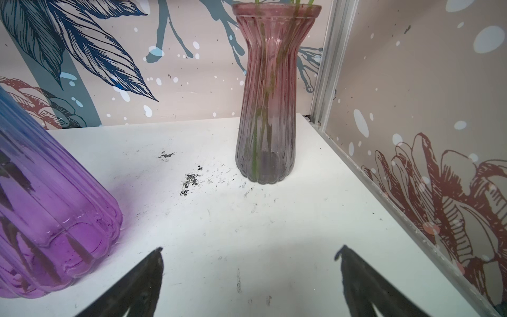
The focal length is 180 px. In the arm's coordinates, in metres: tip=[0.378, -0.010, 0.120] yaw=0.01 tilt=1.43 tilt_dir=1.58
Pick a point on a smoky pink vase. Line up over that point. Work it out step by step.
Smoky pink vase: at (264, 110)
Going straight down, the gripper lands: below the picture
Offset right in the picture ~ 0.020 m
Offset up in the picture ~ 0.178 m
Picture right, in the arm's axes = (cos(yaw), sin(yaw)) = (cos(0.01), sin(0.01)) = (1.000, 0.010)
Picture up, in the arm's axes = (-sin(yaw), cos(yaw)) = (-0.010, 1.000)
Move = offset right * picture right + offset up * picture up = 0.020 * (1.000, 0.010) + 0.178 * (-0.010, 1.000) = (0.018, 0.178) m
Goal = tip + move = (0.378, -0.010) + (0.018, 0.178) = (0.396, 0.168) m
Distance to move = sqrt(0.018**2 + 0.178**2) = 0.179 m
Lined up to begin with (within 0.02 m)? 0.179 >= 0.02, so no
